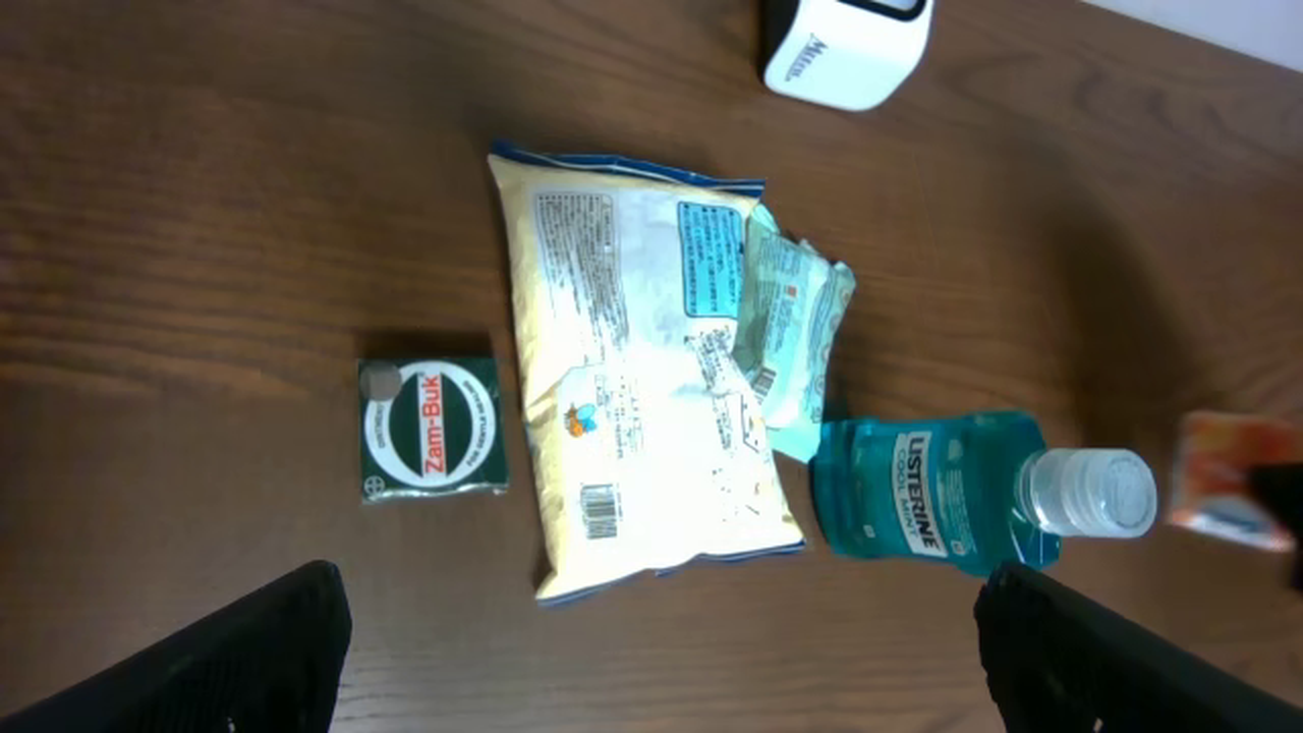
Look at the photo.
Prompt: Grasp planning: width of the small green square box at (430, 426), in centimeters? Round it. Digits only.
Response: 6

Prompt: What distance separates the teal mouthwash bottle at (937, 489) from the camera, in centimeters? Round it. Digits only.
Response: 29

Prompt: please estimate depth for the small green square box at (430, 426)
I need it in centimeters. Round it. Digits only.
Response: 29

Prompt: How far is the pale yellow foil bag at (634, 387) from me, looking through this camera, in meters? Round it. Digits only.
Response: 0.31

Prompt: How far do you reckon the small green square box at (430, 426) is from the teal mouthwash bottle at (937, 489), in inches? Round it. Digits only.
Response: 9

